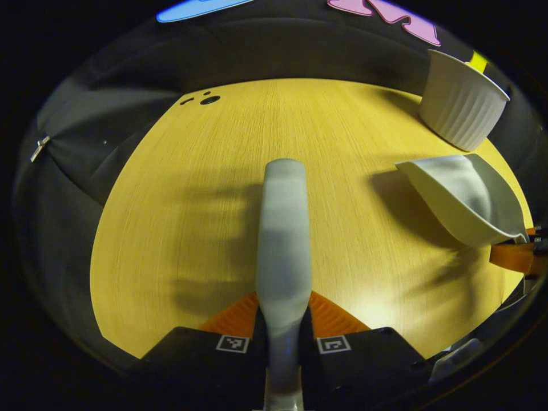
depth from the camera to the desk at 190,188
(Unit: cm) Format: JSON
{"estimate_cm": 22.5}
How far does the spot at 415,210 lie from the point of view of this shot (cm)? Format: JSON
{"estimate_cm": 17.8}
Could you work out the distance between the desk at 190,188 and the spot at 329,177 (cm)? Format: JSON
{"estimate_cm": 18.0}
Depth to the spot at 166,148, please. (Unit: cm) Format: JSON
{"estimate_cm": 28.3}
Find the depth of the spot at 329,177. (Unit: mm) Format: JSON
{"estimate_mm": 214}
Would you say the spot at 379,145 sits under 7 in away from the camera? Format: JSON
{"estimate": false}
